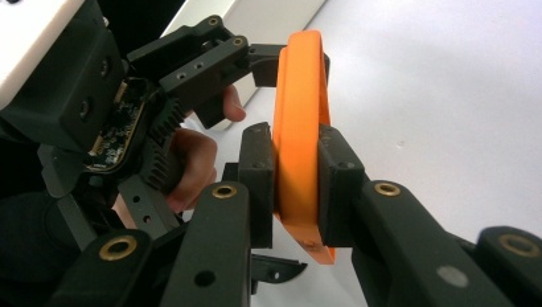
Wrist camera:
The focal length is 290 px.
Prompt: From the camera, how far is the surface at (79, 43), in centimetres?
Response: I'd estimate 12.0 centimetres.

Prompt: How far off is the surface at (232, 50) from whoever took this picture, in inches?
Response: About 6.0 inches.

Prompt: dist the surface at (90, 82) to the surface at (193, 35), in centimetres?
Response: roughly 6.9 centimetres

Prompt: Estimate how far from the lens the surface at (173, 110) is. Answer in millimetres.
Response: About 146 millimetres from the camera.

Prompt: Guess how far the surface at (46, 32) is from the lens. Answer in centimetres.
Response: Looks like 9.9 centimetres.

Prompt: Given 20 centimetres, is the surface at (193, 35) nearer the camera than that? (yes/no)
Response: Yes

